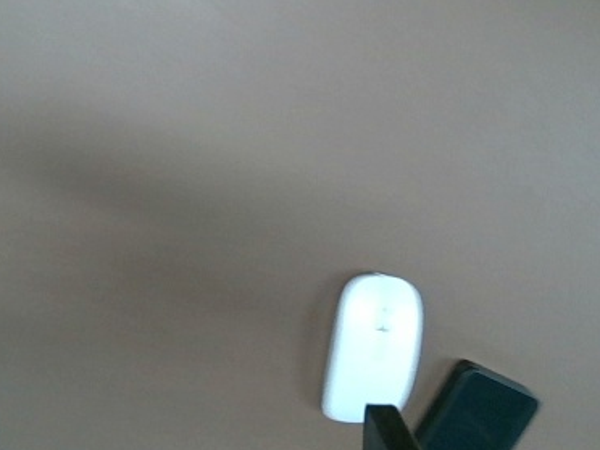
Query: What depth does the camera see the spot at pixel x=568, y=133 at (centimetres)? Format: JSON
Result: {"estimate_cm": 45.8}
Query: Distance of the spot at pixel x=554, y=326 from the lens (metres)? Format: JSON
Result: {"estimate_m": 0.505}
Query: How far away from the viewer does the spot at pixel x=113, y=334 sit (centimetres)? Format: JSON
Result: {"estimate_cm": 41.3}
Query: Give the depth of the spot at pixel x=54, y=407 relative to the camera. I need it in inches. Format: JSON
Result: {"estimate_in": 16.4}
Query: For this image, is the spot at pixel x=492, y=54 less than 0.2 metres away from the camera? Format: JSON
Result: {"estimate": false}
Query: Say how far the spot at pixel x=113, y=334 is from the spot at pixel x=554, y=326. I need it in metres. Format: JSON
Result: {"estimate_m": 0.328}
